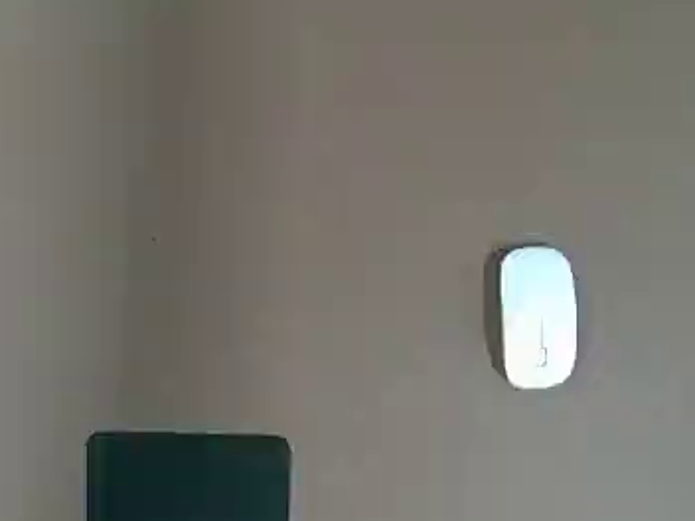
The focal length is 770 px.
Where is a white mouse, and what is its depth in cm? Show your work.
Position in the image: (536, 273)
Edges: (539, 247), (539, 387)
Apparent size = 387 - 247 = 140 px
Actual size ≈ 11.2 cm
Depth = focal length · actual size / apparent size = 770 · 11.2 / 140 = 61.6 cm
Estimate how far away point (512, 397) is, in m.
0.62
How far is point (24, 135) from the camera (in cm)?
60.4
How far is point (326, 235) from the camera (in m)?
0.61
